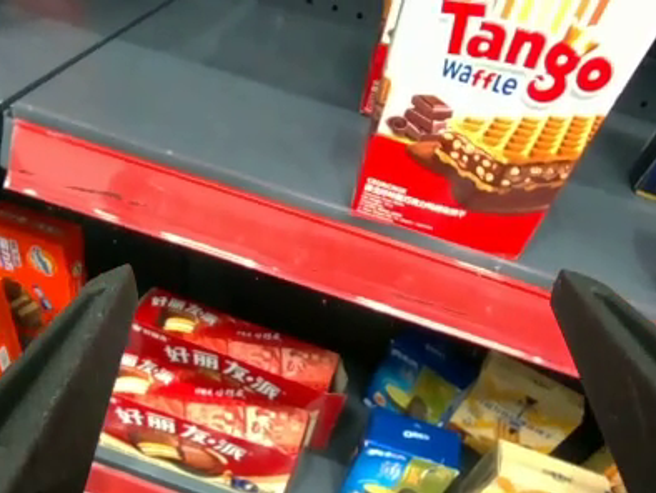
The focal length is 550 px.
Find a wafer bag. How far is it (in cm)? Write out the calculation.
Location: (501, 100)
Edge pixels: (382, 73), (596, 131)
Size in the image = √((596 − 382)² + (131 − 73)²) = 222 px
Actual size ≈ 10.3 cm
Distance from the camera = focal length × actual size ÷ size in the image = 550 × 10.3 ÷ 222 = 25.5 cm
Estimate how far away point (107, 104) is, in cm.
32.4
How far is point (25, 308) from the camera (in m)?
0.641
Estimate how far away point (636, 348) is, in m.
0.097
